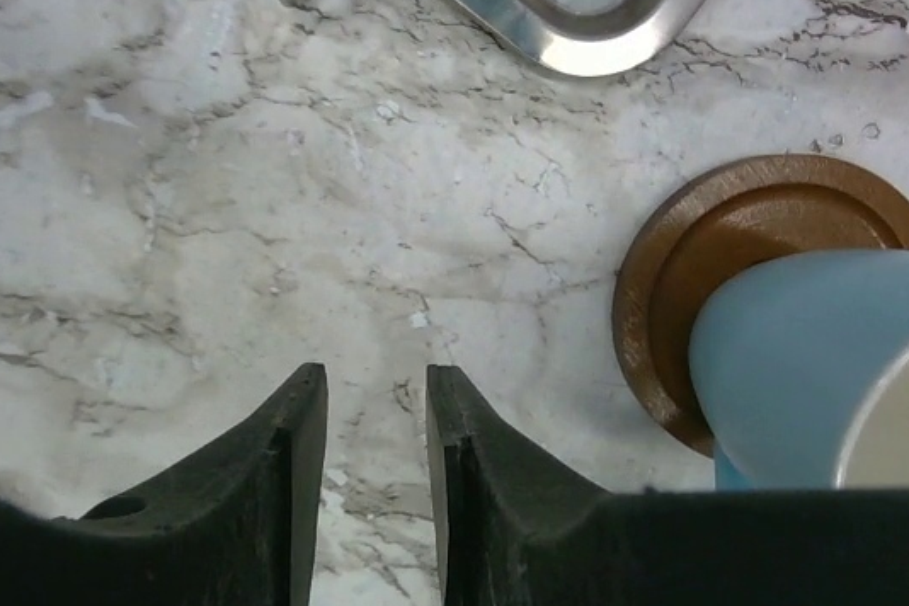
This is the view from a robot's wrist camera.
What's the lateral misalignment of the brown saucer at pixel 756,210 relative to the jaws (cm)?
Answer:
12.4cm right, roughly.
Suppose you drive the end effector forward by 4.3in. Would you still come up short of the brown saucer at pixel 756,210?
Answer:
Nope.
